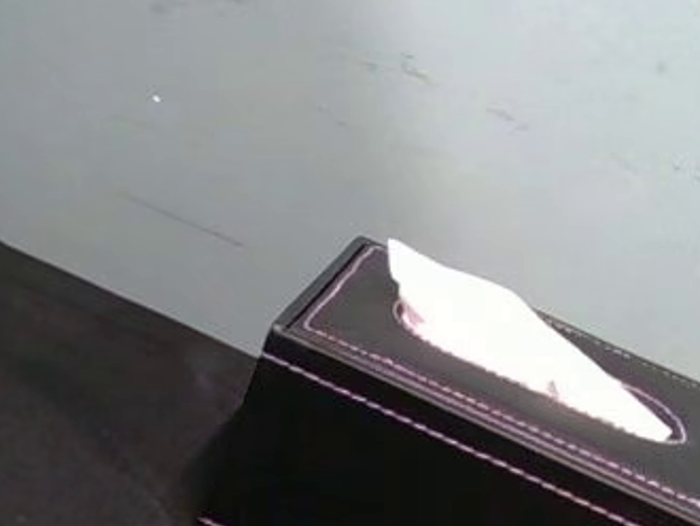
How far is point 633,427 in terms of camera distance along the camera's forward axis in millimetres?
296

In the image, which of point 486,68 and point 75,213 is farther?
point 75,213

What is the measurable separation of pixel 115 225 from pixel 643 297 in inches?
17.29

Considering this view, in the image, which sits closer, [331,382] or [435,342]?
[331,382]

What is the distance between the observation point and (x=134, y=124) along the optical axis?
0.708m

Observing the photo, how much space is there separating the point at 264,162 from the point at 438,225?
14.9cm

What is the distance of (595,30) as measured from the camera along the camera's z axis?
0.615 m

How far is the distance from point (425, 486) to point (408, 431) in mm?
20

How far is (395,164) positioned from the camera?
668mm

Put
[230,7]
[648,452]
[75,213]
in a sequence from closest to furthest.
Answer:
1. [648,452]
2. [230,7]
3. [75,213]

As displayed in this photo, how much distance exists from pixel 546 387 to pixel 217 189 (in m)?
0.459

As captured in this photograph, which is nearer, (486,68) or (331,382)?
(331,382)

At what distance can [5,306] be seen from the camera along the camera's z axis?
39.8 centimetres

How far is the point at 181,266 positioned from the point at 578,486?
0.528 m

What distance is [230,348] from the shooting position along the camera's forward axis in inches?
17.37

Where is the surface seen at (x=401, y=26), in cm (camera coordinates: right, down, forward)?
(3.6, -17.0, 64.3)

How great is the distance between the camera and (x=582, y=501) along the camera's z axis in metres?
0.257

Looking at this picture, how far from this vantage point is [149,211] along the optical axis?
2.380 ft

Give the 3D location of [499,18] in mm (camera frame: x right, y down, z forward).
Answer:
(103, -170, 627)

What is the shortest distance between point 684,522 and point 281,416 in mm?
127

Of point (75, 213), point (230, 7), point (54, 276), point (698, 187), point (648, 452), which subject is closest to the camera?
point (648, 452)

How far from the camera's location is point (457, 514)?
0.268 metres

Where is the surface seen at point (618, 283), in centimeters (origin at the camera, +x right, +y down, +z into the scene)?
(19.9, 1.7, 65.4)
